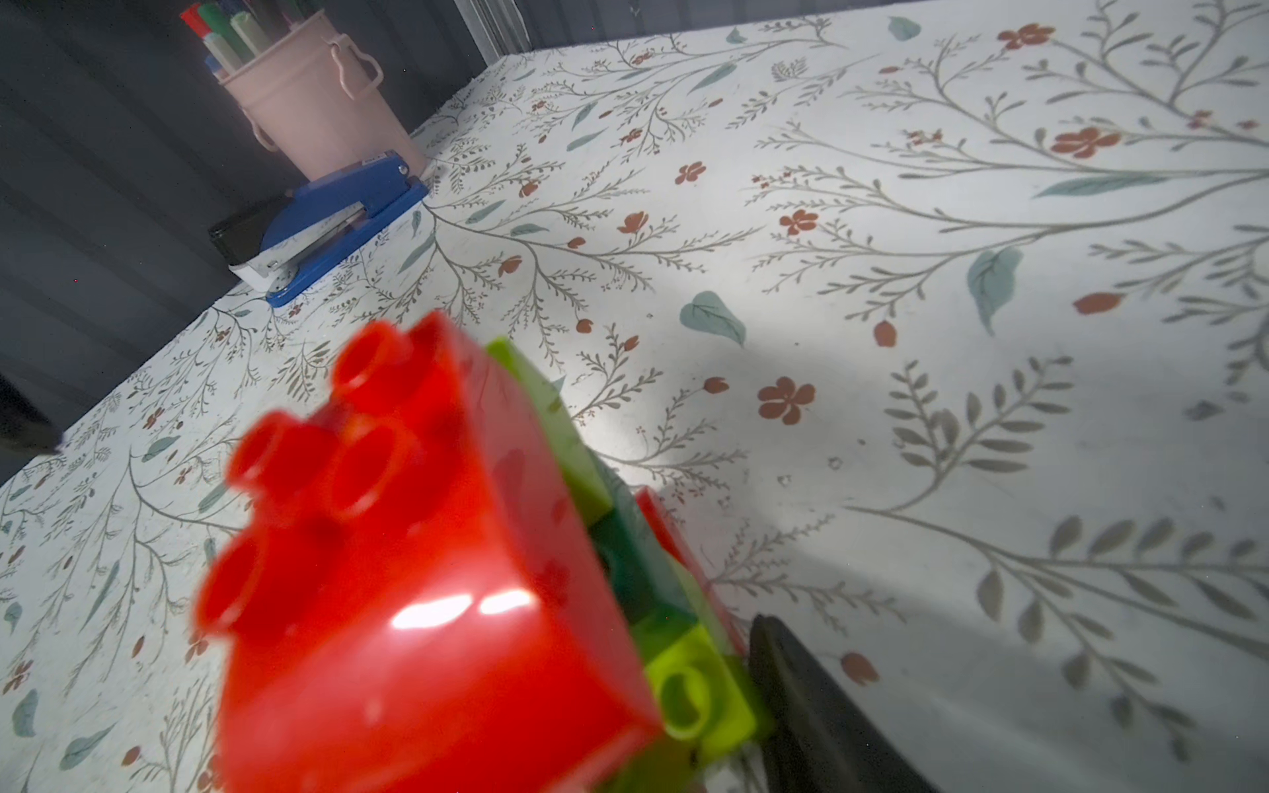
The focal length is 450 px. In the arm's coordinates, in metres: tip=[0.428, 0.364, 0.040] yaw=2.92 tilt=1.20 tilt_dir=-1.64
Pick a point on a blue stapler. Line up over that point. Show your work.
Blue stapler: at (284, 243)
Going straight down, the gripper lands at: (654, 668)
Error right in the picture ≈ -0.271 m
Error up in the picture ≈ 0.277 m
Picture right, in the arm's axes = (cos(yaw), sin(yaw)) = (cos(2.92), sin(2.92)) = (-0.976, 0.220)
Picture up, in the arm's axes = (-sin(yaw), cos(yaw)) = (-0.220, -0.976)
Move = error right · picture right + error up · picture up = -0.271 · (-0.976, 0.220) + 0.277 · (-0.220, -0.976) = (0.204, -0.330) m
Goal = tip + move = (0.428, 0.364) + (0.204, -0.330) = (0.632, 0.034) m
Distance to move = √(0.204² + (-0.330)²) = 0.388 m
Lined up before the move (within 0.02 m)? 0.388 ≥ 0.02, so no
